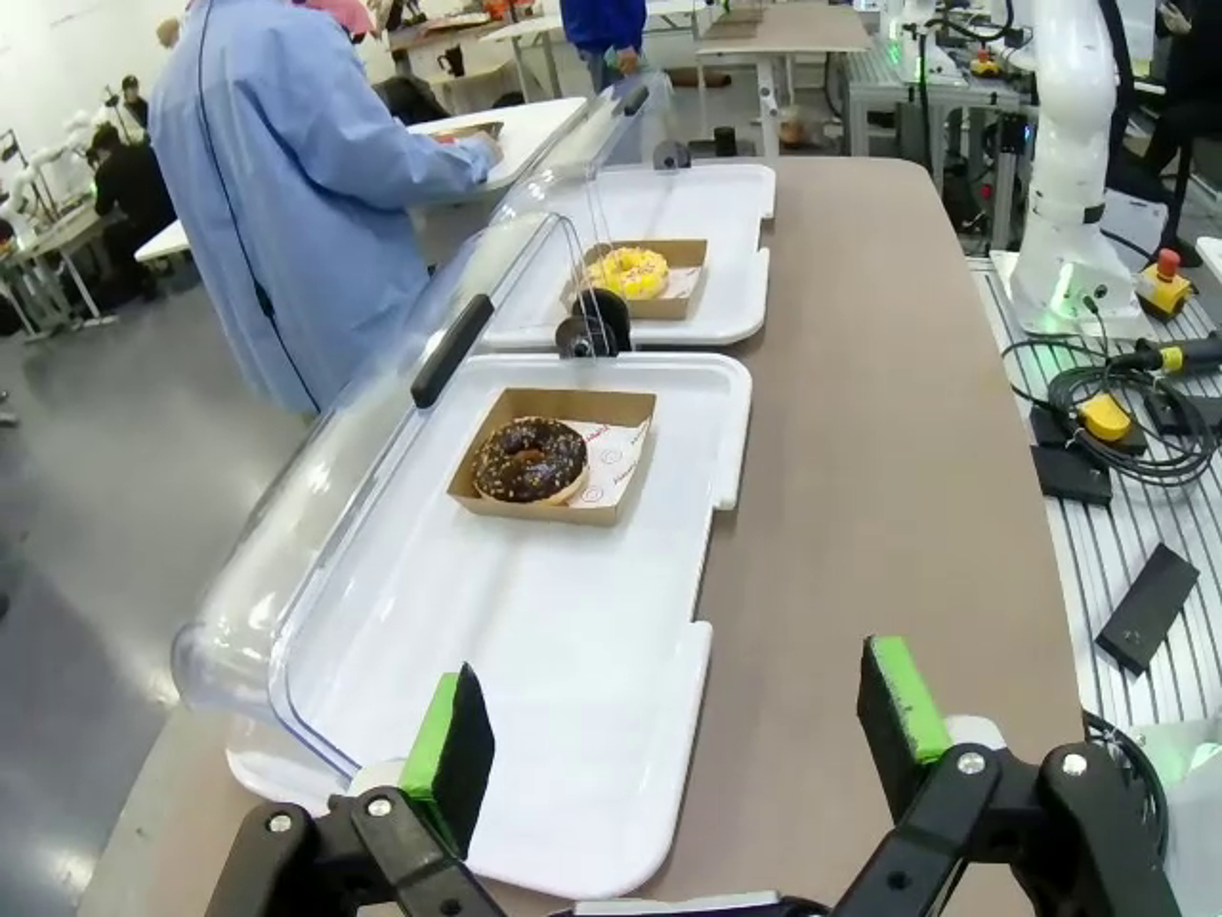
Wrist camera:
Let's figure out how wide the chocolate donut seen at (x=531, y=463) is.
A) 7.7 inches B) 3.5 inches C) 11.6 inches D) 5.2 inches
B
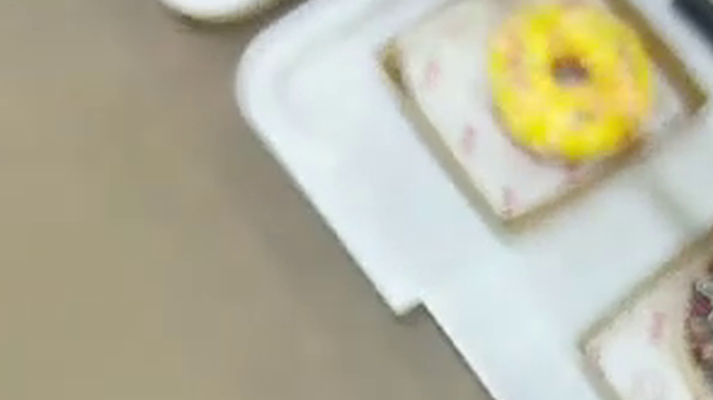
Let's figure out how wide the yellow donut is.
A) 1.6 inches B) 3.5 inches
B
